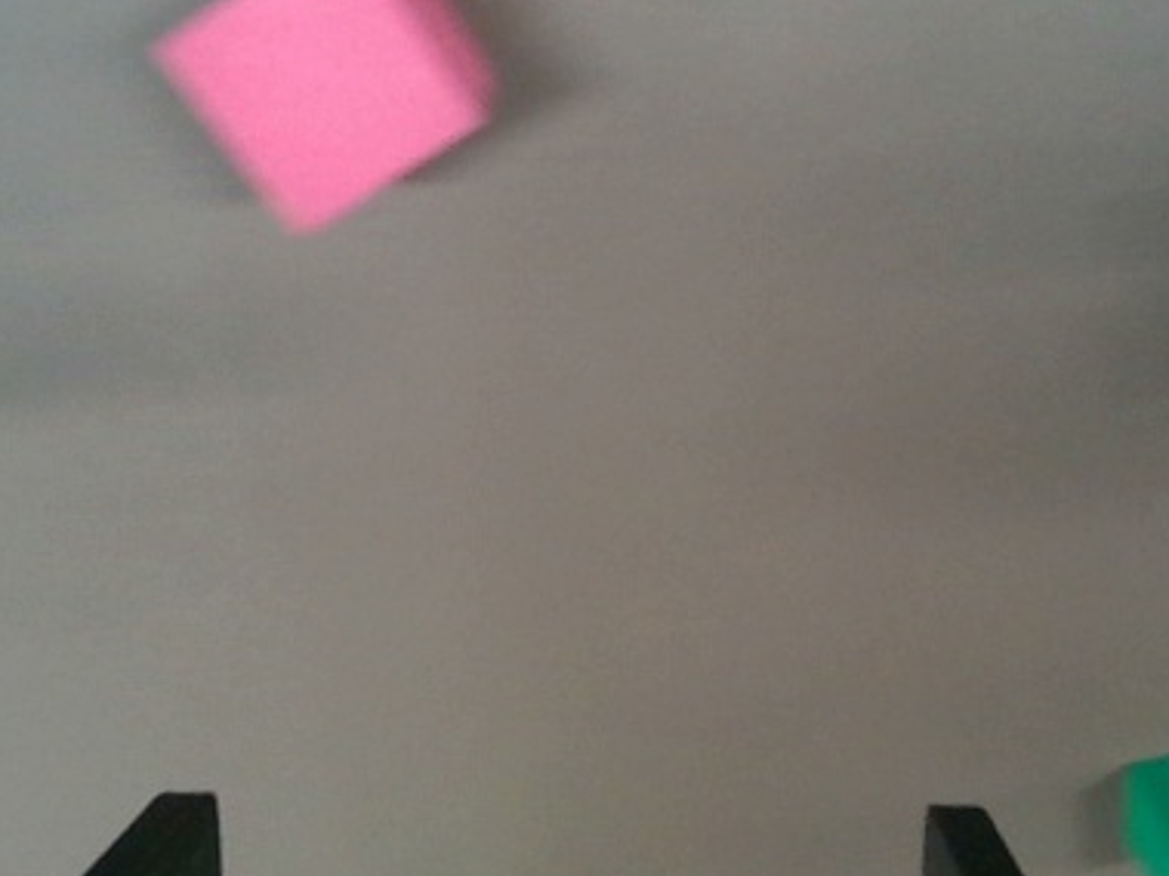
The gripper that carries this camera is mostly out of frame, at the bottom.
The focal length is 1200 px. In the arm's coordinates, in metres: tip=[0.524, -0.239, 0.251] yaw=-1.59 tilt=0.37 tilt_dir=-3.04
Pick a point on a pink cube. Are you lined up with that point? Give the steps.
Pink cube: pixel (334, 72)
Spot straight below the gripper: (576, 269)
Error right in the image ~ -0.057 m
Error up in the image ~ 0.076 m
Image right, in the arm's axes = (cos(yaw), sin(yaw)) = (cos(-1.59), sin(-1.59)) = (-0.019, -1.000)
Image up, in the arm's axes = (-sin(yaw), cos(yaw)) = (1.000, -0.019)
Move = error right * image right + error up * image up = -0.057 * (-0.019, -1.000) + 0.076 * (1.000, -0.019) = (0.077, 0.056) m
Goal = tip + move = (0.524, -0.239) + (0.077, 0.056) = (0.601, -0.183) m
Distance to move = sqrt(0.077**2 + 0.056**2) = 0.095 m
Lined up (within 0.02 m)? 0.095 >= 0.02, so no
